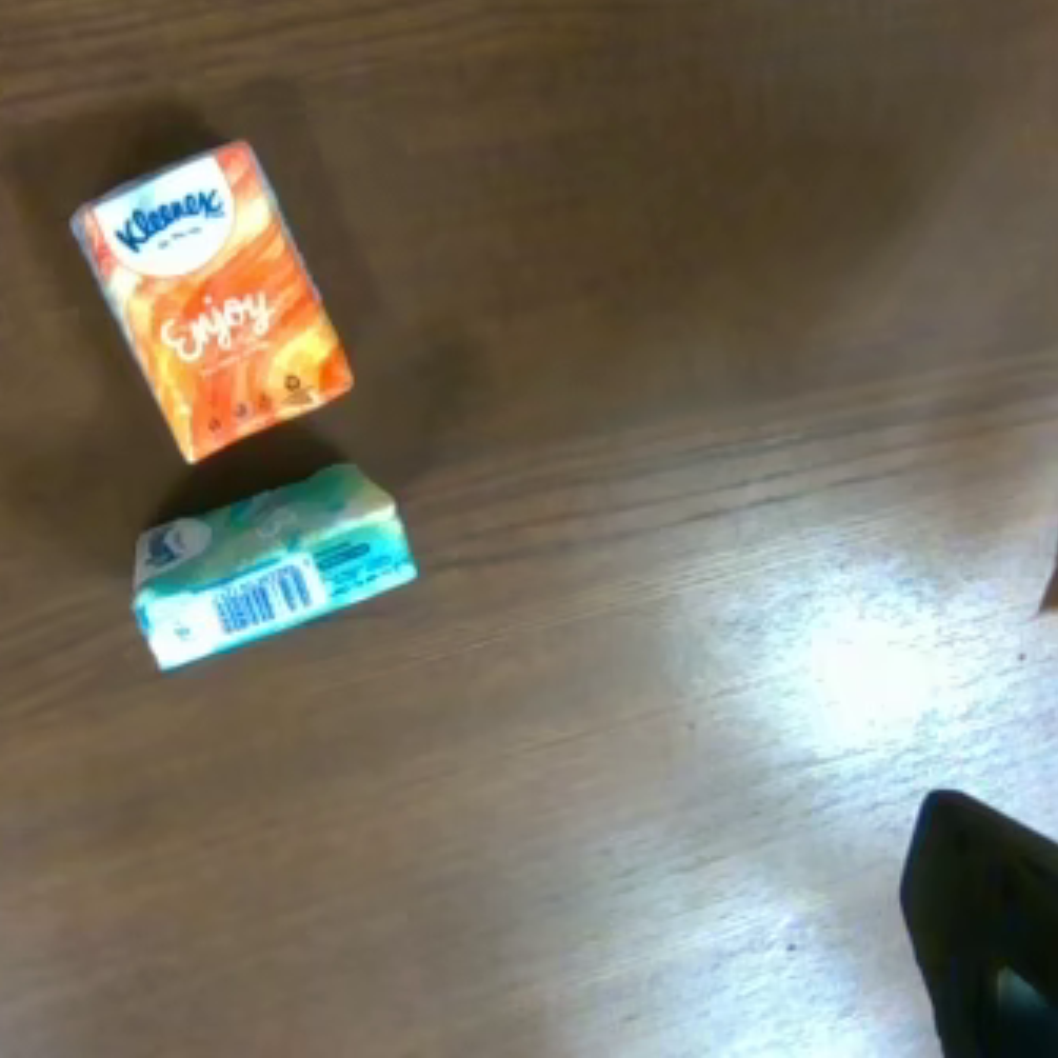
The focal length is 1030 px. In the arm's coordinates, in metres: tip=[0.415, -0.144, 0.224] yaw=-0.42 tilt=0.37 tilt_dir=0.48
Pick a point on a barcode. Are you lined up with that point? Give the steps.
Barcode: pixel (270, 598)
Going straight down, the gripper lands at: (229, 473)
Gap right in the picture ≈ 0.007 m
Gap up in the picture ≈ -0.025 m
Picture right, in the arm's axes = (cos(yaw), sin(yaw)) = (cos(-0.42), sin(-0.42)) = (0.913, -0.408)
Picture up, in the arm's axes = (-sin(yaw), cos(yaw)) = (0.408, 0.913)
Move = gap right × picture right + gap up × picture up = 0.007 × (0.913, -0.408) + (-0.025) × (0.408, 0.913) = (-0.004, -0.026) m
Target = tip + move = (0.415, -0.144) + (-0.004, -0.026) = (0.411, -0.170) m
Distance to move = √((-0.004)² + (-0.026)²) = 0.026 m
Lined up (within 0.02 m)? 0.026 ≥ 0.02, so no
